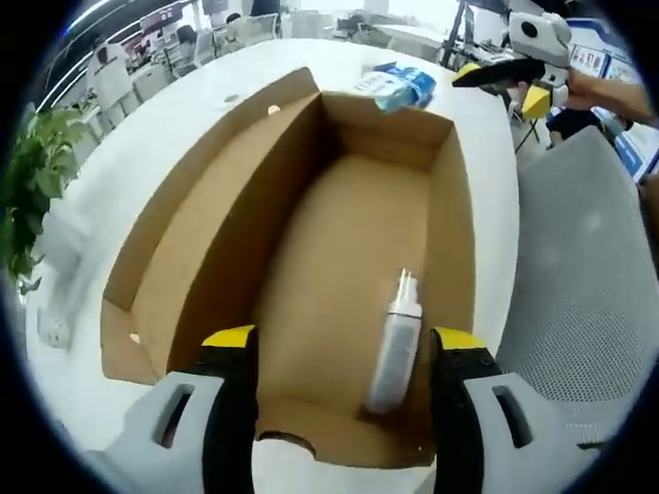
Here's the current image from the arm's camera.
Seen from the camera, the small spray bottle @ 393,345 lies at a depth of 14.4 cm.
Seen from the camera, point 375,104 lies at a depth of 20.1 cm.
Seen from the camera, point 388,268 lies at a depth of 20.2 cm.
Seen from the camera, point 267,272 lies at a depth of 19.5 cm.
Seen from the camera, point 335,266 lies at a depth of 20.1 cm.
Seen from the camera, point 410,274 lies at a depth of 19.7 cm.
